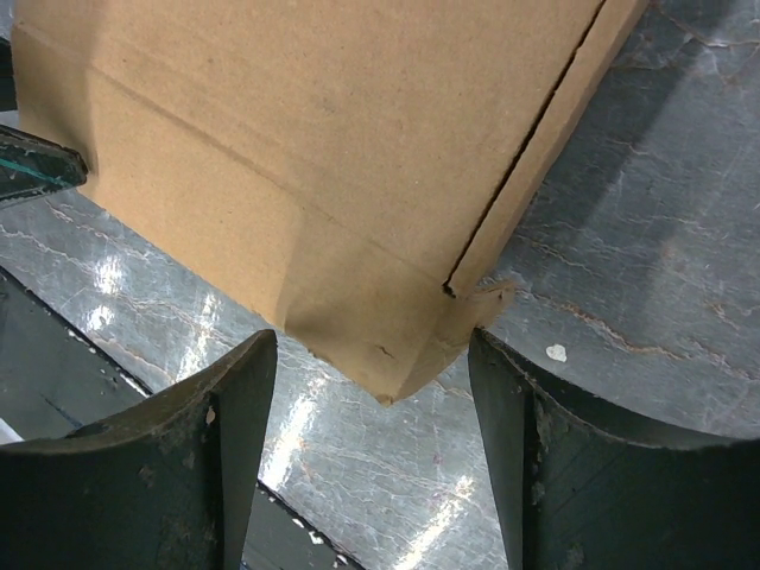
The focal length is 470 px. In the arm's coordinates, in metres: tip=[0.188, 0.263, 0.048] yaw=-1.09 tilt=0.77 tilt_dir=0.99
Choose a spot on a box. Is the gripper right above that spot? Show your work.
Box: at (339, 159)
Where the gripper would land: (370, 342)
Offset right in the picture ≈ 0.000 m
Offset up in the picture ≈ 0.056 m
Picture right, in the arm's axes = (cos(yaw), sin(yaw)) = (cos(-1.09), sin(-1.09)) = (0.462, -0.887)
Picture up, in the arm's axes = (-sin(yaw), cos(yaw)) = (0.887, 0.462)
Move = offset right × picture right + offset up × picture up = 0.000 × (0.462, -0.887) + 0.056 × (0.887, 0.462) = (0.050, 0.026) m
Goal = tip + move = (0.188, 0.263) + (0.050, 0.026) = (0.238, 0.289) m
Length of the move = √(0.050² + 0.026²) = 0.056 m
Lined up (within 0.02 m)? 0.056 ≥ 0.02, so no
